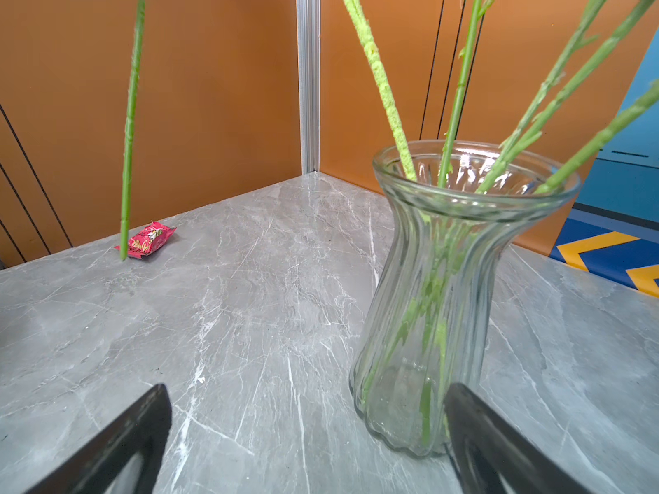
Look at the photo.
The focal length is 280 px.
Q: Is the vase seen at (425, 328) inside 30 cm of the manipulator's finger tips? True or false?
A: true
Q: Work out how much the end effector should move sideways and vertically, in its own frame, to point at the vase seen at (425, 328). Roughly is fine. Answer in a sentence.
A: To line the gripper up with the vase seen at (425, 328) in its own frame, it should move 8 cm right and 4 cm down.
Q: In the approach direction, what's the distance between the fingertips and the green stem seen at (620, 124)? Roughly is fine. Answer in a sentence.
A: To be level with the green stem seen at (620, 124), the gripper must still advance 5 cm.
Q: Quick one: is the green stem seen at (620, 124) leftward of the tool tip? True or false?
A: false
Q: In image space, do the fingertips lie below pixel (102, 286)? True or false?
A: True.
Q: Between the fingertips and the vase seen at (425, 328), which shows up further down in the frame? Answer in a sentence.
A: The fingertips are further down in the frame.
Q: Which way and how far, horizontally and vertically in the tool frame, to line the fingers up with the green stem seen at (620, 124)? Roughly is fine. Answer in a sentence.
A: To center the green stem seen at (620, 124) on the tool axis, the gripper moves 12 cm right and 8 cm up.
